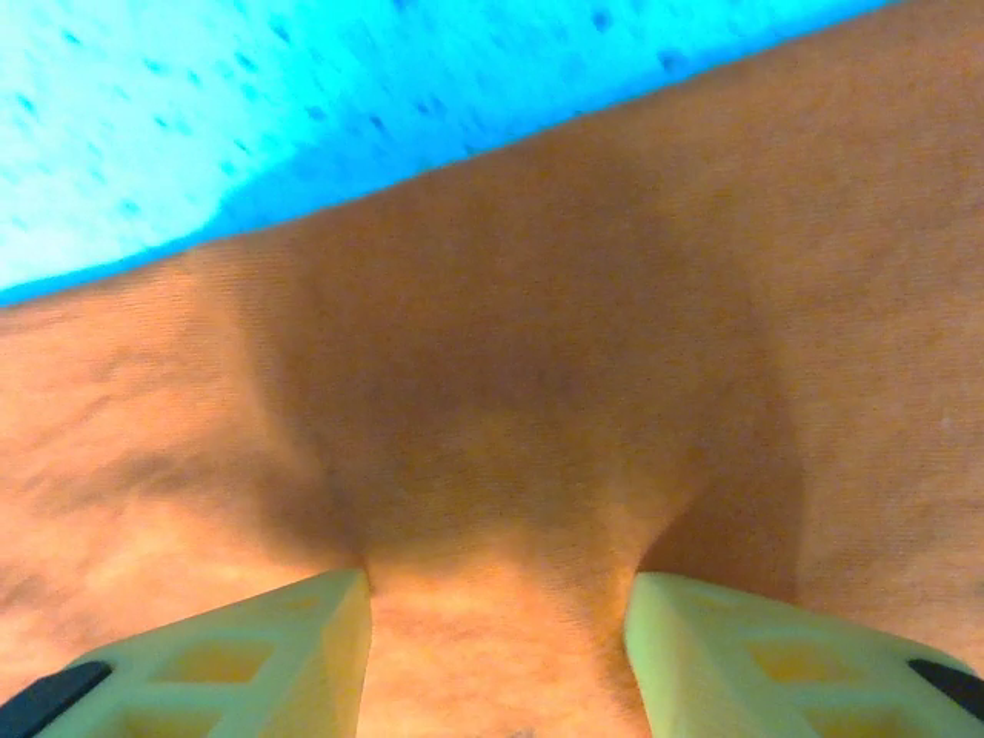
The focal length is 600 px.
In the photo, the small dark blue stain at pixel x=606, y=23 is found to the right of the gripper.
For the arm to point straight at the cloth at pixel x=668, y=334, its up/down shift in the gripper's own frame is 4.1 centimetres up.
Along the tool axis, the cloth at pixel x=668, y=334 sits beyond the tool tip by 0.7 centimetres.
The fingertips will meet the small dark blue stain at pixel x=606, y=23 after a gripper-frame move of 1.3 centimetres right, 7.9 centimetres up and 1.9 centimetres forward.
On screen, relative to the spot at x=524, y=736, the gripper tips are higher.
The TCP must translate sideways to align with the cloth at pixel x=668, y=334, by 2.2 centimetres right.
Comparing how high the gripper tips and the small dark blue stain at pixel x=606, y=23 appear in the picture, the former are lower.
